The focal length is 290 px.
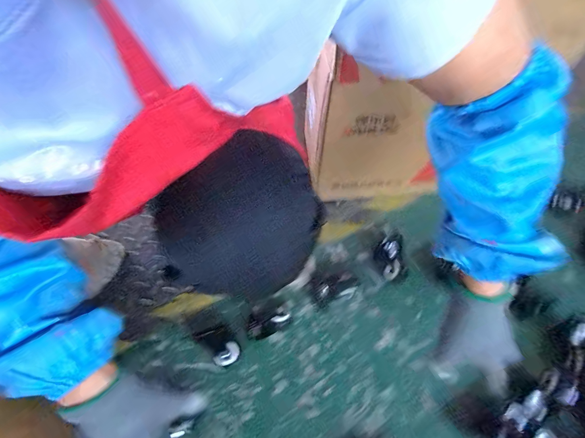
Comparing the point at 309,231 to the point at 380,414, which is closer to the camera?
the point at 380,414

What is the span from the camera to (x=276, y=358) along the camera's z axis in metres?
0.49

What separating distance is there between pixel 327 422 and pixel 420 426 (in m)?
0.14

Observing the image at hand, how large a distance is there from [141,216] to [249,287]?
0.30m

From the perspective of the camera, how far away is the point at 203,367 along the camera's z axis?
481 mm

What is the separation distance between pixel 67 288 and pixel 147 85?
0.748 feet

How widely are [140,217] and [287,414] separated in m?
0.49

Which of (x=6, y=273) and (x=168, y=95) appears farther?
(x=6, y=273)

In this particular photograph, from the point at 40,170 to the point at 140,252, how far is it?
0.47 m

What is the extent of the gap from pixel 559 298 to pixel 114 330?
26.84 inches

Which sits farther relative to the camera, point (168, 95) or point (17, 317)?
point (17, 317)

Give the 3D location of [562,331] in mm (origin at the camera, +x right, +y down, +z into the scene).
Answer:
(449, 188, 475)

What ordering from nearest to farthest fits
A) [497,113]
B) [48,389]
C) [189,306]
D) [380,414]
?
[497,113]
[48,389]
[380,414]
[189,306]

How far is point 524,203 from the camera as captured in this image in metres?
0.24

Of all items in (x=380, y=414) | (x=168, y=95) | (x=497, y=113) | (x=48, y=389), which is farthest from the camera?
(x=380, y=414)

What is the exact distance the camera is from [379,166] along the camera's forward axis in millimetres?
648

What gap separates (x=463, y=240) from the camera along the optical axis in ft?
0.90

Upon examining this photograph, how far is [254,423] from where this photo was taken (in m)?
0.45

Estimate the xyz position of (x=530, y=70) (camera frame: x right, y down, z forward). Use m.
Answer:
(0.174, -0.108, 0.209)

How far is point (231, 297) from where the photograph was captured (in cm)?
55.0

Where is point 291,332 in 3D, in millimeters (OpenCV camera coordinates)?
(-2, 204, 512)

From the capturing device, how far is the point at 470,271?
28.0cm

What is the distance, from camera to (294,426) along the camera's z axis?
1.435 feet
